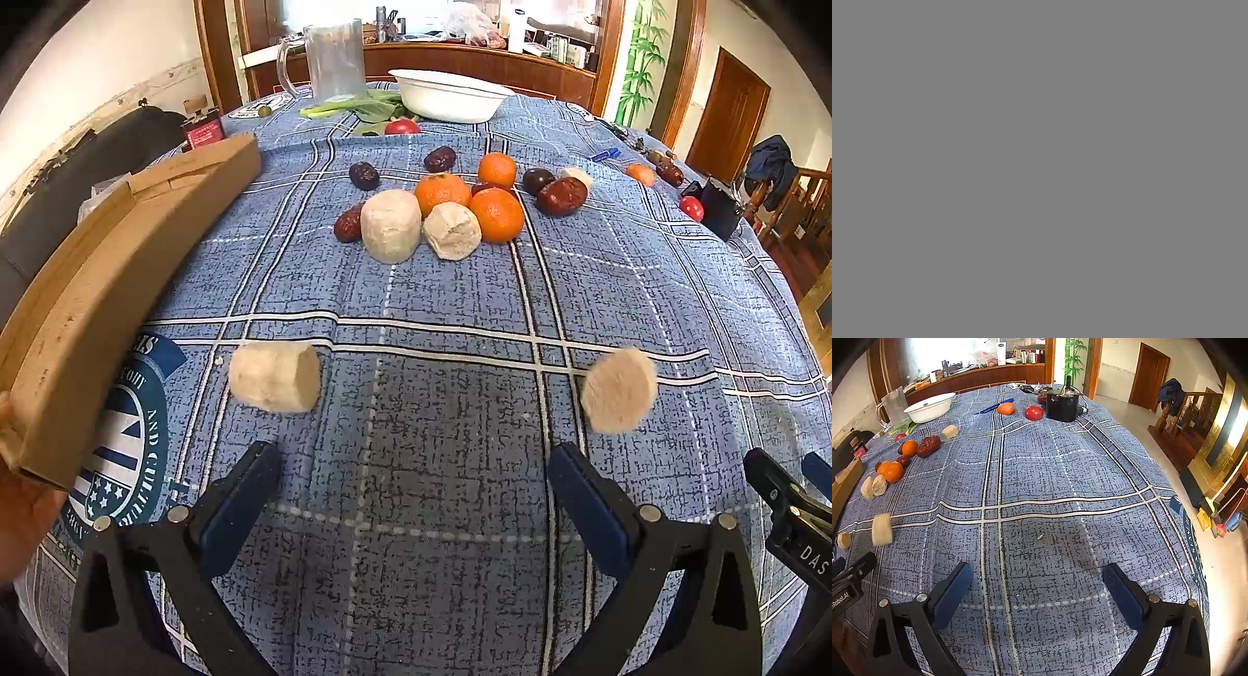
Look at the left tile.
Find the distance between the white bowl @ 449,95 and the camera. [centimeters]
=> 25.6 centimeters
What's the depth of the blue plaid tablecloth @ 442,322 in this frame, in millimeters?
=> 144 millimeters
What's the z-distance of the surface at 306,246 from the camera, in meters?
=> 0.174 meters
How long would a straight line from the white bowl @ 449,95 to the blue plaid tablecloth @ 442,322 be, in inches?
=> 11.0 inches
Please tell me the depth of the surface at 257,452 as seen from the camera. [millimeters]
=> 94 millimeters
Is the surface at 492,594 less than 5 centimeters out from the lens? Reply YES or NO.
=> NO
